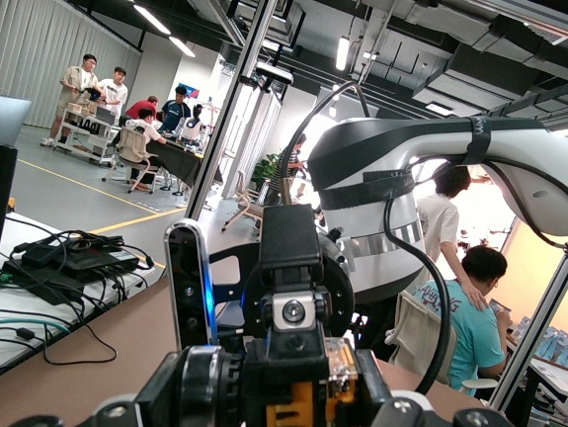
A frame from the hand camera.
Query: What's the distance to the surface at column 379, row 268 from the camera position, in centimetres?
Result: From the viewpoint of this photo, the surface at column 379, row 268 is 39.7 cm away.
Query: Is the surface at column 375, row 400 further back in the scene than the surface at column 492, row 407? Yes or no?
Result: No
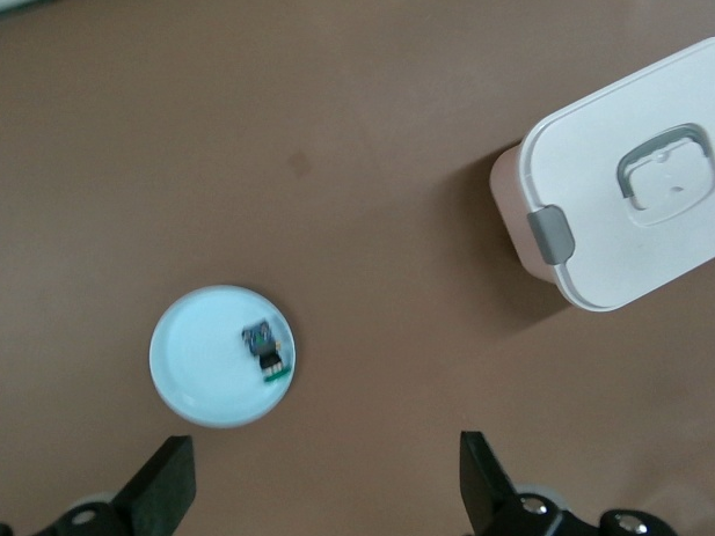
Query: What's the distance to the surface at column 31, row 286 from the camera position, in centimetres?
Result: From the viewpoint of this photo, the surface at column 31, row 286 is 55.7 cm away.
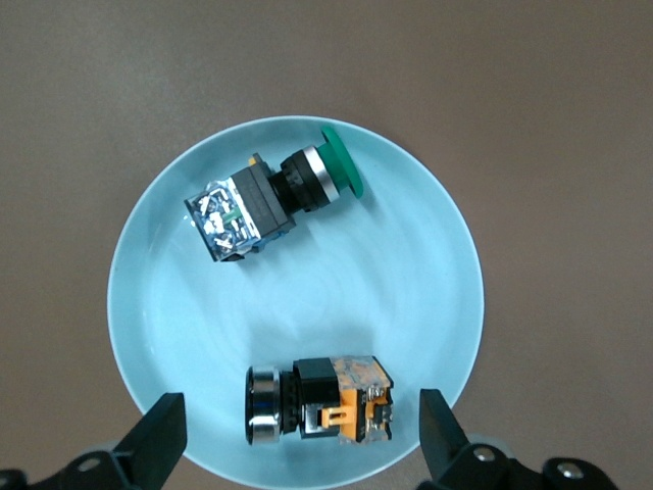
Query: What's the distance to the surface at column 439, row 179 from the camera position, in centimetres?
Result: From the viewpoint of this photo, the surface at column 439, row 179 is 21.2 cm away.
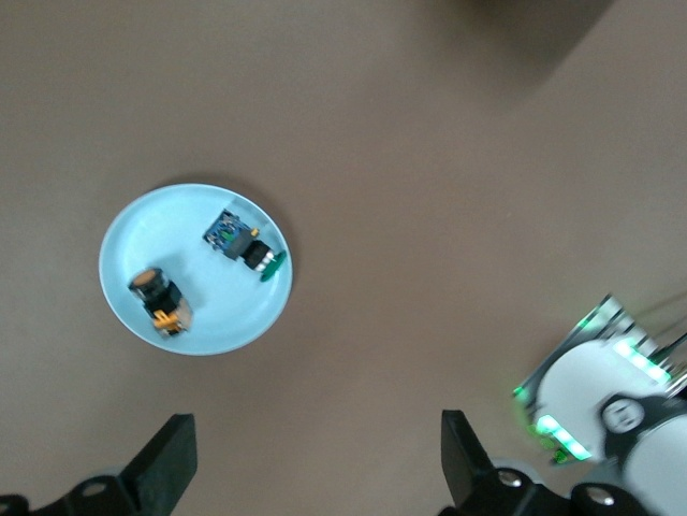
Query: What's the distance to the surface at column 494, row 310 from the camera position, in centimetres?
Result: From the viewpoint of this photo, the surface at column 494, row 310 is 54.2 cm away.
